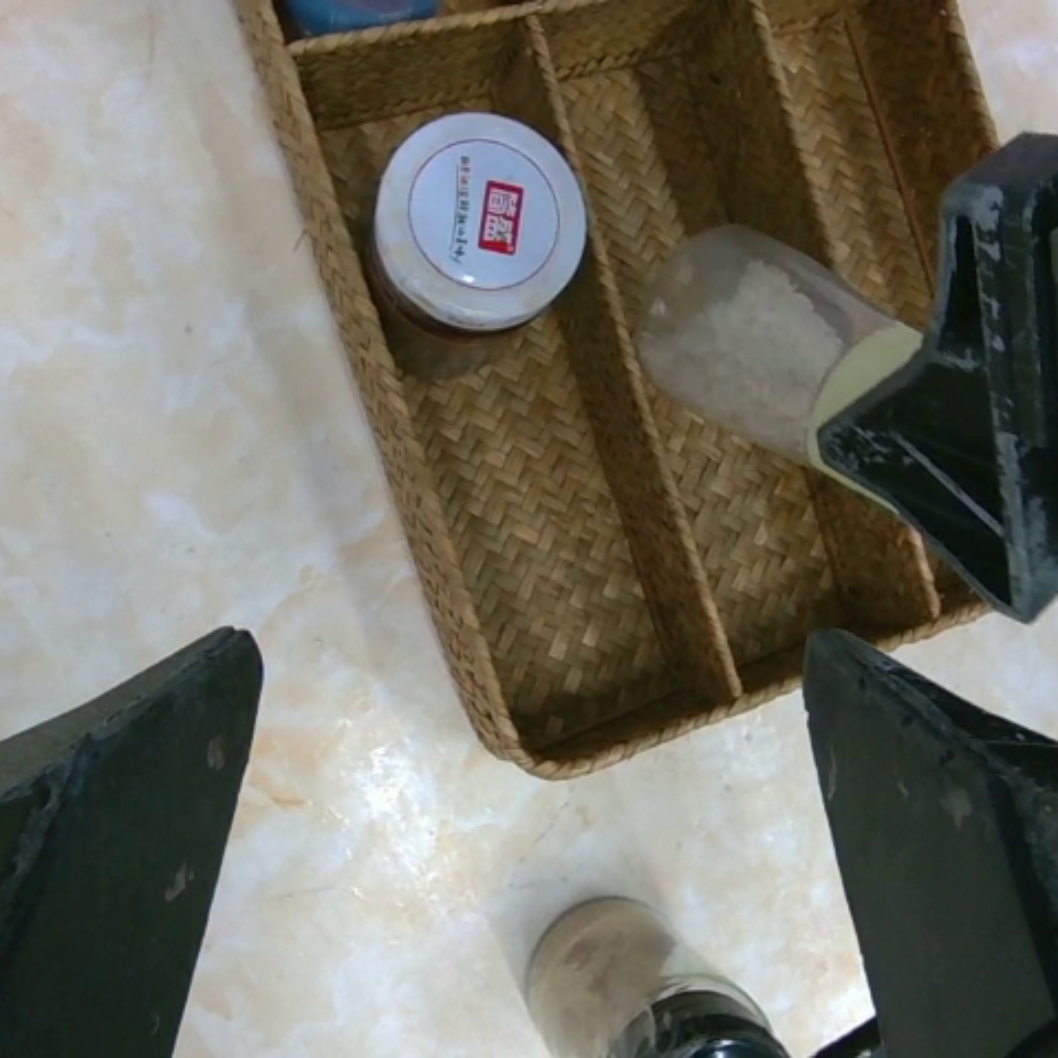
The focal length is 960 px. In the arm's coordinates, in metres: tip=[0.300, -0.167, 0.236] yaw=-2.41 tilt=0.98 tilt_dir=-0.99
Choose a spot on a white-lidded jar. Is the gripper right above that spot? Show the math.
White-lidded jar: pixel (481, 219)
Spot straight below the gripper: (399, 632)
Offset right in the picture ≈ 0.013 m
Offset up in the picture ≈ 0.120 m
Picture right, in the arm's axes = (cos(yaw), sin(yaw)) = (cos(-2.41), sin(-2.41)) = (-0.744, -0.668)
Picture up, in the arm's axes = (-sin(yaw), cos(yaw)) = (0.668, -0.744)
Move = offset right * picture right + offset up * picture up = 0.013 * (-0.744, -0.668) + 0.120 * (0.668, -0.744) = (0.070, -0.098) m
Target = tip + move = (0.300, -0.167) + (0.070, -0.098) = (0.370, -0.265) m
Length of the move = sqrt(0.070^2 + (-0.098)^2) = 0.120 m
Lined up (within 0.02 m)? 0.120 >= 0.02, so no
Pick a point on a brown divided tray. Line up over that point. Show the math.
Brown divided tray: pixel (638, 556)
Spot straight below the gripper: (399, 632)
Offset right in the picture ≈ 0.093 m
Offset up in the picture ≈ 0.030 m
Picture right, in the arm's axes = (cos(yaw), sin(yaw)) = (cos(-2.41), sin(-2.41)) = (-0.744, -0.668)
Picture up, in the arm's axes = (-sin(yaw), cos(yaw)) = (0.668, -0.744)
Move = offset right * picture right + offset up * picture up = 0.093 * (-0.744, -0.668) + 0.030 * (0.668, -0.744) = (-0.049, -0.084) m
Target = tip + move = (0.300, -0.167) + (-0.049, -0.084) = (0.251, -0.251) m
Length of the move = sqrt((-0.049)^2 + (-0.084)^2) = 0.097 m
Lined up before the move (within 0.02 m)? 0.097 >= 0.02, so no
